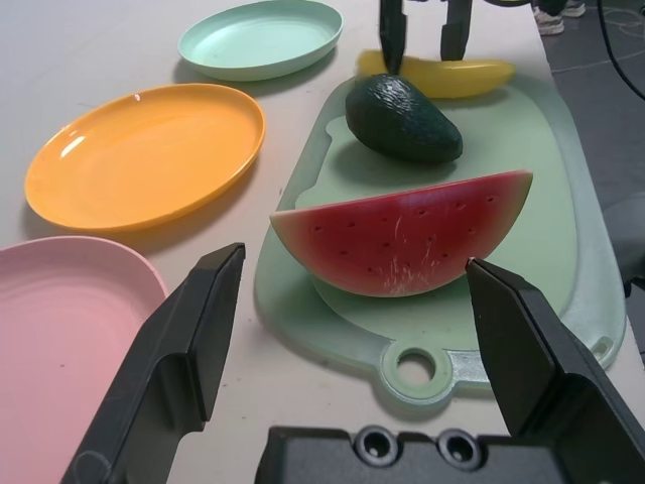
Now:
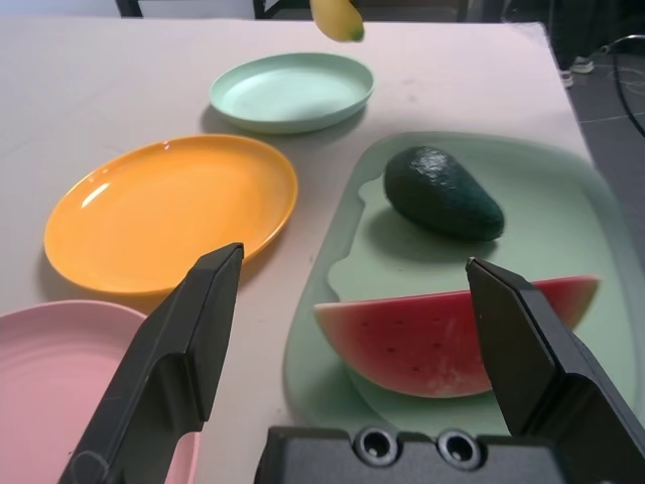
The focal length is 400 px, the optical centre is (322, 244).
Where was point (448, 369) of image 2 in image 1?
[399, 267]
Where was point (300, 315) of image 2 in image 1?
[270, 239]
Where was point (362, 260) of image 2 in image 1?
[328, 188]
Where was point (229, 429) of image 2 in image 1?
hidden
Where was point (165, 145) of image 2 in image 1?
[137, 97]
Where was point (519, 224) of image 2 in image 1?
[479, 147]
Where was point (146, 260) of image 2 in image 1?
[124, 202]
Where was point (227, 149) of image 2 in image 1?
[198, 97]
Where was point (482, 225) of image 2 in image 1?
[439, 146]
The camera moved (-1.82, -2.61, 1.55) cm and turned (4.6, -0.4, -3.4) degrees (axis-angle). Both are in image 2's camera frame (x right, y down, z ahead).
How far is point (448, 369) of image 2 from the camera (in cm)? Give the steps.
In image 1: (399, 267)
Lens distortion: small
With the camera's turn undone = (399, 267) rotated by (-4.6, 0.4, 3.4) degrees = (400, 304)
Parallax in y = 304 - 369 = -65 px
Pixels from centre = 304 - 244 = 60 px
Depth = (focal length × move down - pixels from centre × move ahead) / parallax = (400 × (-2.61) - 60 × 1.55) / (-65) = (-1044 - 93) / (-65) = -1137 / (-65) = 17.5 cm
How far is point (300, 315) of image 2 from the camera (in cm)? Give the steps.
In image 1: (270, 239)
Lens distortion: small
With the camera's turn undone = (270, 239) rotated by (-4.6, 0.4, 3.4) degrees = (272, 268)
Parallax in y = 268 - 315 = -47 px
Pixels from centre = 268 - 244 = 24 px
Depth = (focal length × move down - pixels from centre × move ahead) / parallax = (400 × (-2.61) - 24 × 1.55) / (-47) = (-1044 - 37.2) / (-47) = -1081.2 / (-47) = 23.0 cm
